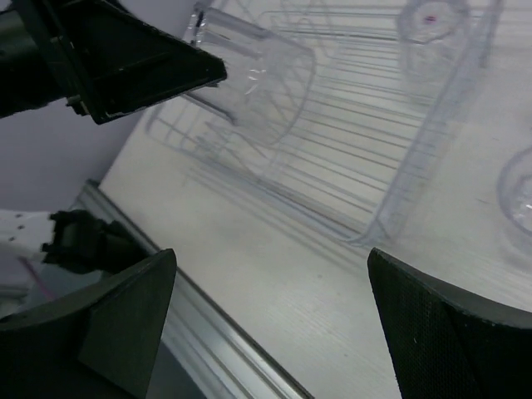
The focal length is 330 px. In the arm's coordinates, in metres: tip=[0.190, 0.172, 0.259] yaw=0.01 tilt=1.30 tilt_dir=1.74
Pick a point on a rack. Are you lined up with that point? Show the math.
Rack: at (347, 170)
Going straight down, the gripper lands at: (389, 297)
Error right in the picture ≈ -0.032 m
Error up in the picture ≈ 0.162 m
Picture right, in the arm's axes = (cos(yaw), sin(yaw)) = (cos(0.01), sin(0.01)) = (1.000, 0.010)
Picture up, in the arm's axes = (-sin(yaw), cos(yaw)) = (-0.010, 1.000)
Move = error right * picture right + error up * picture up = -0.032 * (1.000, 0.010) + 0.162 * (-0.010, 1.000) = (-0.034, 0.162) m
Goal = tip + move = (0.190, 0.172) + (-0.034, 0.162) = (0.156, 0.334) m
Distance to move = sqrt((-0.034)^2 + 0.162^2) = 0.166 m
Lined up (within 0.02 m)? 0.166 >= 0.02, so no
